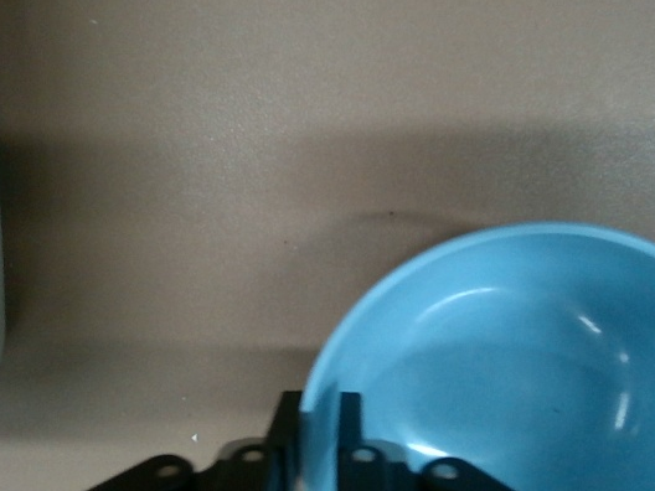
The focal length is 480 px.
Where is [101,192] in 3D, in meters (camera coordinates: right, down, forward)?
(-0.083, -0.019, 0.182)

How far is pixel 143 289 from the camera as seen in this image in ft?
0.615

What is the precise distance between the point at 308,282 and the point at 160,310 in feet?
0.193

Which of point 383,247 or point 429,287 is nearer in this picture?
point 429,287

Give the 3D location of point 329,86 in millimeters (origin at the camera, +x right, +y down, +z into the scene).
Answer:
(1, -56, 169)

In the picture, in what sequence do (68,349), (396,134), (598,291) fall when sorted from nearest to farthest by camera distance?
(598,291) < (396,134) < (68,349)

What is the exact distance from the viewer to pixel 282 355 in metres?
0.189

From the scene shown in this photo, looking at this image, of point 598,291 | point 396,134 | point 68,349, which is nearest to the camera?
point 598,291

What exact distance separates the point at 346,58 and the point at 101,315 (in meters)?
0.134

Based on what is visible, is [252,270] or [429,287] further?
[252,270]

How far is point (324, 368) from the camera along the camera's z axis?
143mm

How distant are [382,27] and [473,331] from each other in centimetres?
10.9

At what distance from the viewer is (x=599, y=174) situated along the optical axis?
168mm

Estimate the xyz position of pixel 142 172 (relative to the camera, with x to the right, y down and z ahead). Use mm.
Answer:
(-68, -26, 179)

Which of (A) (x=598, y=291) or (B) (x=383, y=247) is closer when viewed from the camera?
(A) (x=598, y=291)

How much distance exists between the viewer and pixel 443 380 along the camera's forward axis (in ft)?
0.555

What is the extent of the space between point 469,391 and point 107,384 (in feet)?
0.467

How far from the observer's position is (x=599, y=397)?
0.160 m

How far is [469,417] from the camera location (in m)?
0.170

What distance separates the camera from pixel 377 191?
0.573 feet

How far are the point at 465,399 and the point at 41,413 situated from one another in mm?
171

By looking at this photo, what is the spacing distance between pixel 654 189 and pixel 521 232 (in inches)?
2.79

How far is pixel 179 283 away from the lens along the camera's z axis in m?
0.186
